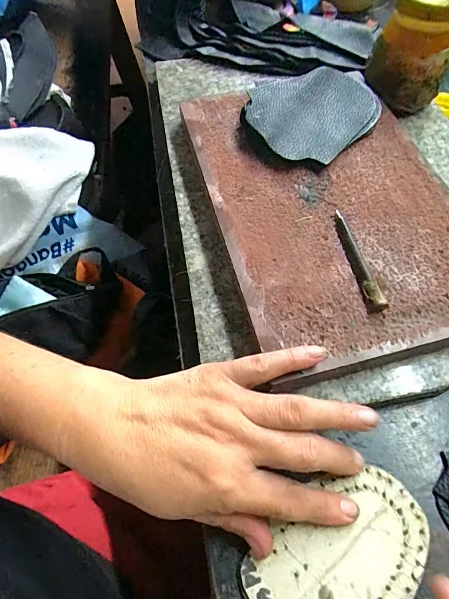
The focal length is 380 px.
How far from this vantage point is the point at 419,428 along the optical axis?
247 millimetres

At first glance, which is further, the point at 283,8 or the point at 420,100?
the point at 283,8

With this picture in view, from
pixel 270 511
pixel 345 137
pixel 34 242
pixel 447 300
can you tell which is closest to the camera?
pixel 270 511

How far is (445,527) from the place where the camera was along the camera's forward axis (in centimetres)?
21.8

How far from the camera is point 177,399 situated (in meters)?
0.212

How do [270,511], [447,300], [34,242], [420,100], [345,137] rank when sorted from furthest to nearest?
[34,242] → [420,100] → [345,137] → [447,300] → [270,511]

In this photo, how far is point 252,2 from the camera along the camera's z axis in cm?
49.9

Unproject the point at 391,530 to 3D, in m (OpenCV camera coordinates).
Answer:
(0.094, 0.130, 0.214)

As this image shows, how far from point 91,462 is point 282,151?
25.3 cm

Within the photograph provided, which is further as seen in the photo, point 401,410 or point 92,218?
point 92,218

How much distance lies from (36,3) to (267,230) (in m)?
1.180

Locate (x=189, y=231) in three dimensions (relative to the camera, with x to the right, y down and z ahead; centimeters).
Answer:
(-2.8, -5.4, 30.6)

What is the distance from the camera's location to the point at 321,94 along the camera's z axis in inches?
13.11

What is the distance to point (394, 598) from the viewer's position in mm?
197

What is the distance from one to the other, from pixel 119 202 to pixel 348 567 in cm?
53.0

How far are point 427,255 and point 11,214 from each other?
51.1 centimetres

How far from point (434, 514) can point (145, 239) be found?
0.498m

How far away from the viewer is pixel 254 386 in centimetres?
21.8

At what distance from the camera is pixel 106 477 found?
0.646ft

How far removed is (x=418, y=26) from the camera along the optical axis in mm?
321

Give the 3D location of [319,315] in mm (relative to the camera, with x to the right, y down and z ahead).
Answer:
(60, 10, 243)

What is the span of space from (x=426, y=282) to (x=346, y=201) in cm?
8.4

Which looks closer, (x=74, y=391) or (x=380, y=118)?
(x=74, y=391)
